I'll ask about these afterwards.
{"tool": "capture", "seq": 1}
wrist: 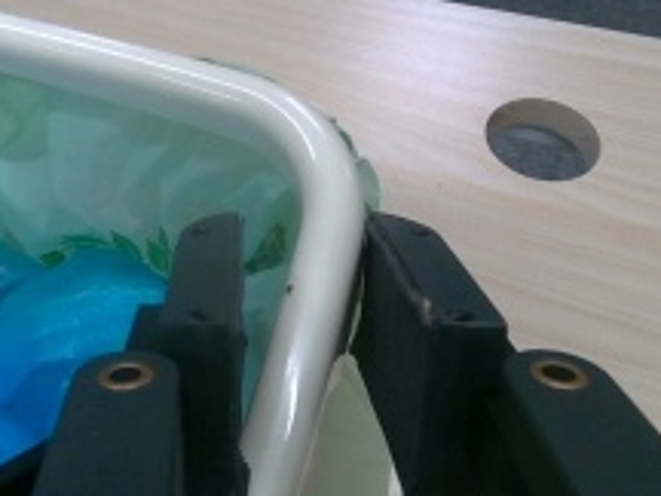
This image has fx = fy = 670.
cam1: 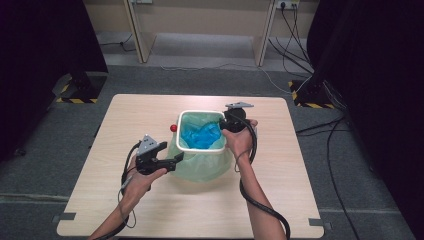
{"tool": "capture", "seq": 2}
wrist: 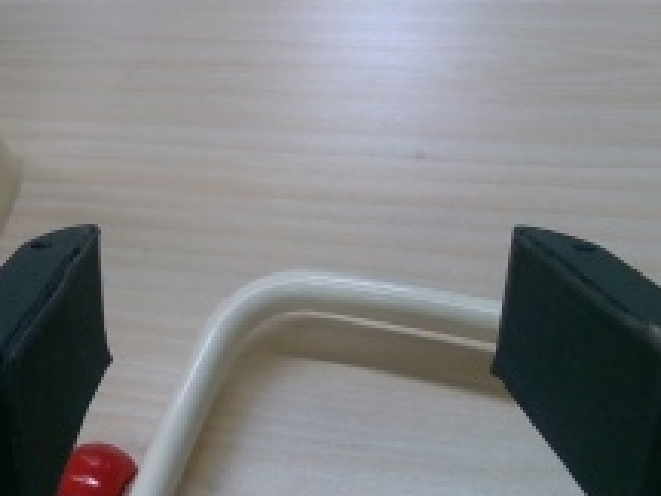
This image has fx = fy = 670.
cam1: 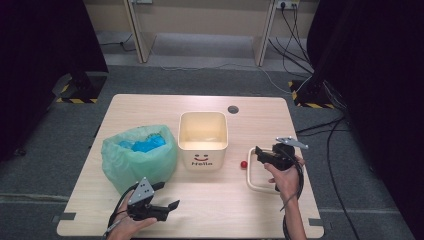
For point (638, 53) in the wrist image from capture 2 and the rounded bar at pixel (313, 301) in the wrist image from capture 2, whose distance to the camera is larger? Point (638, 53) in the wrist image from capture 2
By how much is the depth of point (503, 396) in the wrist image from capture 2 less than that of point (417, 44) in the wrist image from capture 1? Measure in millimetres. 155 mm
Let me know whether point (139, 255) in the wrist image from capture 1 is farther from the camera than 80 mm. Yep
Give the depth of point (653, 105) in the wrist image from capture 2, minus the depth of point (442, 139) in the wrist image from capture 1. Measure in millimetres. -63 mm
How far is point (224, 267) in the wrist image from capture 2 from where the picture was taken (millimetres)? ~218 mm
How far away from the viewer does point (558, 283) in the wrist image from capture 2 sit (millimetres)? ~89 mm
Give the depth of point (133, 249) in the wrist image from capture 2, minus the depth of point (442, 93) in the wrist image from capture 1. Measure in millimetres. -102 mm
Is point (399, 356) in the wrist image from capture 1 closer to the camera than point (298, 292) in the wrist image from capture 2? Yep
